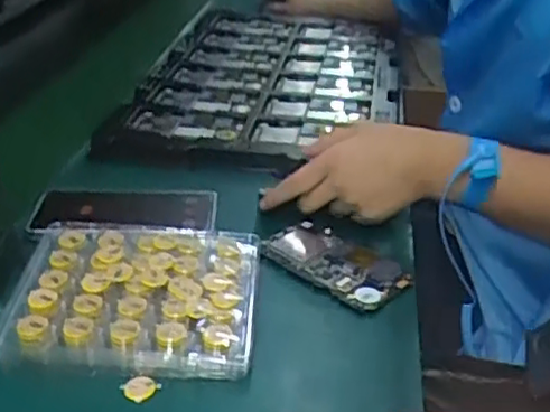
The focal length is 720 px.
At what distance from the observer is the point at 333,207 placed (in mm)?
633

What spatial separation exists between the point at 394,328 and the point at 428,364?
175 millimetres

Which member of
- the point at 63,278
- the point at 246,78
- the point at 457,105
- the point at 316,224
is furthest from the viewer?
the point at 246,78

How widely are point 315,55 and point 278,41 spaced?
2.45 inches

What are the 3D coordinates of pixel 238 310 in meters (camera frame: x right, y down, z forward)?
(-0.026, 0.074, 0.503)

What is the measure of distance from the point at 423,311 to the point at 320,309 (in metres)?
0.224

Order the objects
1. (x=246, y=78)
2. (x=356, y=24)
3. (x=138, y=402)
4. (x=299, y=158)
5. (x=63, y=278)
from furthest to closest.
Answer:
(x=356, y=24) > (x=246, y=78) > (x=299, y=158) > (x=63, y=278) > (x=138, y=402)

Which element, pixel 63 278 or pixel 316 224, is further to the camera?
pixel 316 224

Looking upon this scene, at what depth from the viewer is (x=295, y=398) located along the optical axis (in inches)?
18.00

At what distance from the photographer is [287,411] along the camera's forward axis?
17.47 inches

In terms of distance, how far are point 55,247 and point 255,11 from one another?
75.2cm

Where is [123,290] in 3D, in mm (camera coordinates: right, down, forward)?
(-110, 62, 521)

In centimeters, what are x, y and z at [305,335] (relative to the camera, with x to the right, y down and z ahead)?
(2.2, 9.3, 51.5)

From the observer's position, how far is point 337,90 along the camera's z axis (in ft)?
3.010

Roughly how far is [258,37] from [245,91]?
0.721 ft

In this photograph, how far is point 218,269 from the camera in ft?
1.765

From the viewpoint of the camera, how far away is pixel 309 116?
32.81 inches

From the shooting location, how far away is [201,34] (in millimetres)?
1112

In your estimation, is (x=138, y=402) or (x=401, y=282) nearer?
(x=138, y=402)

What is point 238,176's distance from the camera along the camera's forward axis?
2.358 ft

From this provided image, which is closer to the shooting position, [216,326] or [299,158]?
[216,326]

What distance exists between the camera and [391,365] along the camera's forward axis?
499mm

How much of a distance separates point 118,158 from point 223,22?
45.1cm
